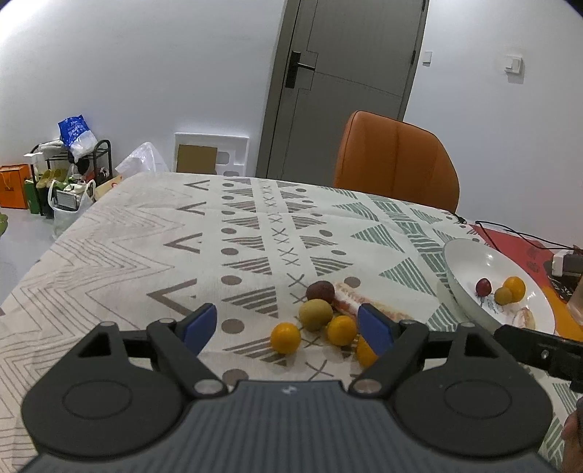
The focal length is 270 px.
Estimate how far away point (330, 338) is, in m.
0.210
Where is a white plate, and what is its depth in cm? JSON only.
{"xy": [463, 262], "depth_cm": 33.2}
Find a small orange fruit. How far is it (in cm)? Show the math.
Pixel: (285, 337)
Endpoints: (270, 338), (301, 338)
Size in the image = 301 - 270 = 31 px
Physical size ≈ 2.3 cm
Distance from the camera = focal length × physical size / size in the image = 270 × 2.3 / 31 = 20.0 cm
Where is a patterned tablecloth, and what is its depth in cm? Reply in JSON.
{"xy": [153, 240], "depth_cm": 28.0}
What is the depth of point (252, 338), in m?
0.203
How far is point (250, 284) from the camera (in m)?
0.249
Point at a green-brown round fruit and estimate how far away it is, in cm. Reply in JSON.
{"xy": [315, 315], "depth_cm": 21.8}
